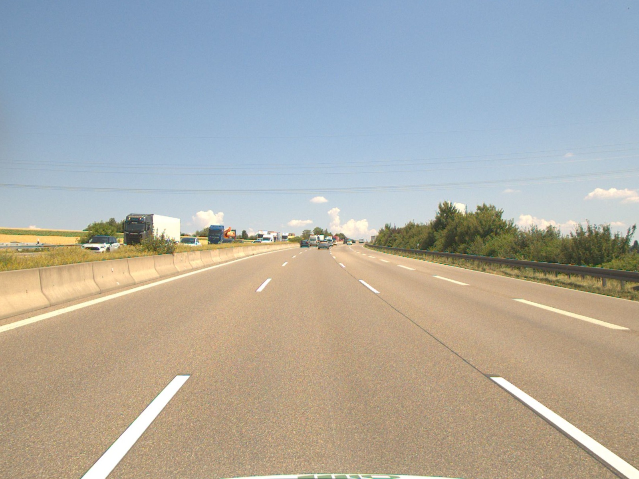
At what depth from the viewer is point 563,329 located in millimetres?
12060

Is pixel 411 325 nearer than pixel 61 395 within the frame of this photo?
No

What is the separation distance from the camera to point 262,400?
20.6 feet

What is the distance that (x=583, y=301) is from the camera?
58.7ft

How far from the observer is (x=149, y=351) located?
29.0 ft

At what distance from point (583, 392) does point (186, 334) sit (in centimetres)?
616

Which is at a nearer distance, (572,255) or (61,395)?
(61,395)

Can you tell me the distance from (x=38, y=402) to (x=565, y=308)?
1303 centimetres

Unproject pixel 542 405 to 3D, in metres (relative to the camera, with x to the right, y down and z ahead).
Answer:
(2.14, 1.53, 6.24)

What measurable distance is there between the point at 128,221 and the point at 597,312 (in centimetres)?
6101

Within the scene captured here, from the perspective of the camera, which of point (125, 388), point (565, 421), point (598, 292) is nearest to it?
point (565, 421)

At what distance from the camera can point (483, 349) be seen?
31.3 ft

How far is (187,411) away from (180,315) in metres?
7.43

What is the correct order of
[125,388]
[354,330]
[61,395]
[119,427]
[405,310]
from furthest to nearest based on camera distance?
[405,310] > [354,330] > [125,388] > [61,395] > [119,427]

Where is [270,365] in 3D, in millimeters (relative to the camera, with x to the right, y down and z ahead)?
(-608, 1491, 8009)

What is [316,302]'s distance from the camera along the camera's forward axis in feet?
53.1

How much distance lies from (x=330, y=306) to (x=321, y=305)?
0.31m

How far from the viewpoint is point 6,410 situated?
574cm

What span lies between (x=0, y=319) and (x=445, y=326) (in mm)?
8075

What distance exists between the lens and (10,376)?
7.18m

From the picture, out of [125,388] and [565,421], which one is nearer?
[565,421]

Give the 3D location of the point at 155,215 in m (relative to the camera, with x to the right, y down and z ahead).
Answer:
(-18.46, -2.59, 72.23)

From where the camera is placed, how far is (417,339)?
1036 centimetres
